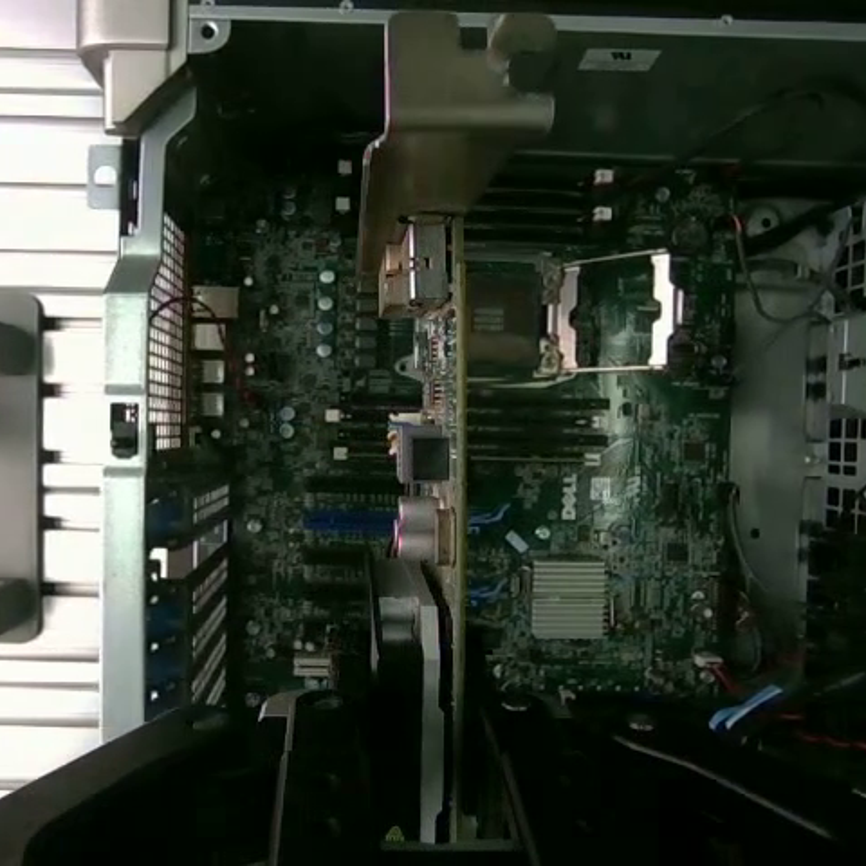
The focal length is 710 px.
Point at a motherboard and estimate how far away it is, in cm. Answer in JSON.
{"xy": [592, 469], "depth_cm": 40.8}
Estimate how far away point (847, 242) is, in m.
0.389
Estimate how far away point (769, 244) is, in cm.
42.1
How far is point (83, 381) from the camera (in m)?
0.424
